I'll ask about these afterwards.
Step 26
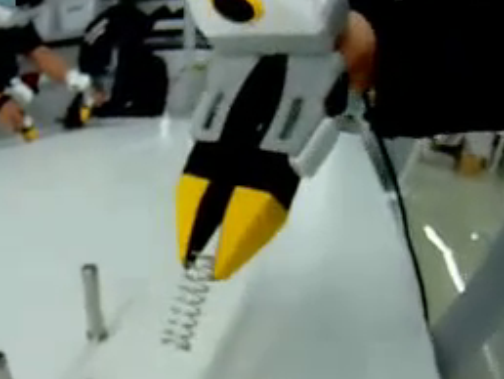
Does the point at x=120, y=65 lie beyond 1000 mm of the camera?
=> yes
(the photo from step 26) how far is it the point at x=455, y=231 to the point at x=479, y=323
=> 2738 mm
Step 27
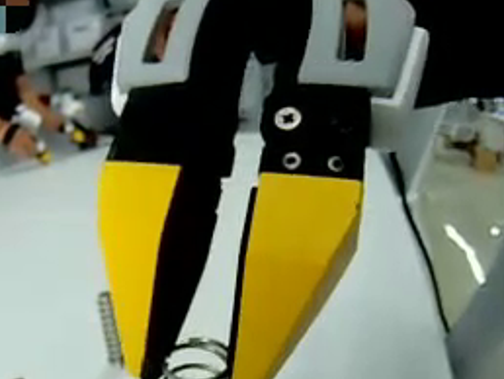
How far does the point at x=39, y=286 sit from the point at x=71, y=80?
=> 2755 mm
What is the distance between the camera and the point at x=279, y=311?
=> 73 mm
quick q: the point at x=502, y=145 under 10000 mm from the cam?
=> yes
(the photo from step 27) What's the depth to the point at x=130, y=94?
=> 98 mm
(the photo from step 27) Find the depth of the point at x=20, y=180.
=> 978 mm
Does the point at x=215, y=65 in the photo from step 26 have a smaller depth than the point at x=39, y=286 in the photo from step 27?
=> yes
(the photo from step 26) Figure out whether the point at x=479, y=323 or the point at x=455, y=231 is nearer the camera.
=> the point at x=479, y=323
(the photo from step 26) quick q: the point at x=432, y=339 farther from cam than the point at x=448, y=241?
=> no
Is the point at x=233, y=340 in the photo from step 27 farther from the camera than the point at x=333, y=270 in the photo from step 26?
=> no
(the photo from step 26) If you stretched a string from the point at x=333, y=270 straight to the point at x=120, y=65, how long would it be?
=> 2213 mm
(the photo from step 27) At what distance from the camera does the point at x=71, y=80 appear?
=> 2764 mm
